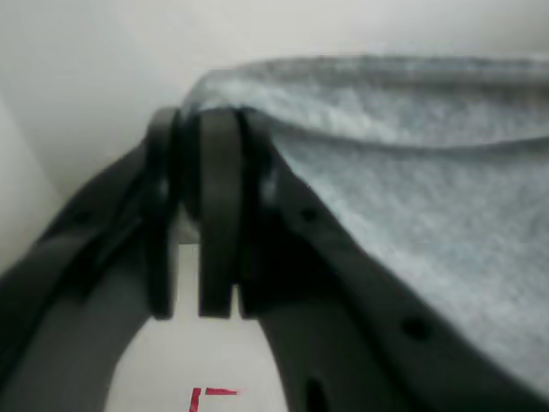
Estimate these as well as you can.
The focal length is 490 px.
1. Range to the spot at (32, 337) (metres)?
The depth is 0.059 m.
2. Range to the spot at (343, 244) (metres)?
The depth is 0.081 m.
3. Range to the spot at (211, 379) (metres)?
The depth is 0.567 m.
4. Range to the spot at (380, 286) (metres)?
The depth is 0.073 m.
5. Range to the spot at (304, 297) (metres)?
The depth is 0.083 m.
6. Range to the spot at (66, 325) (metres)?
The depth is 0.068 m.
